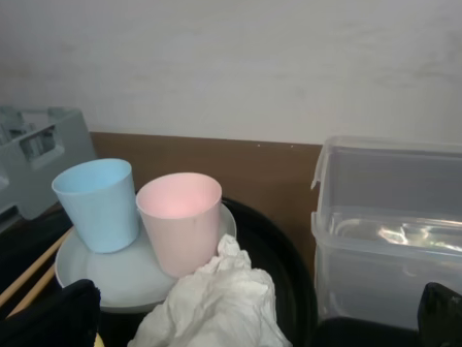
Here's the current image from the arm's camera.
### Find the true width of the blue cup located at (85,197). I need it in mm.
68

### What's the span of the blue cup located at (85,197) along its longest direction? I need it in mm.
100

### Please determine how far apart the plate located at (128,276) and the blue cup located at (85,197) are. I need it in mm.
90

